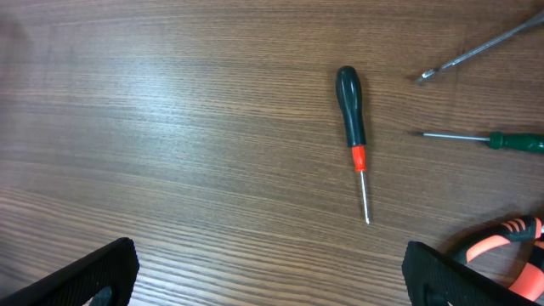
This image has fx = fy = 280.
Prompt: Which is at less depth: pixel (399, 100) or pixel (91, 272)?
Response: Pixel (91, 272).

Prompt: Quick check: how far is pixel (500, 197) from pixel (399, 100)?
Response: 12.1cm.

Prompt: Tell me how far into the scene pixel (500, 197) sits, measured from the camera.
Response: 24.0cm.

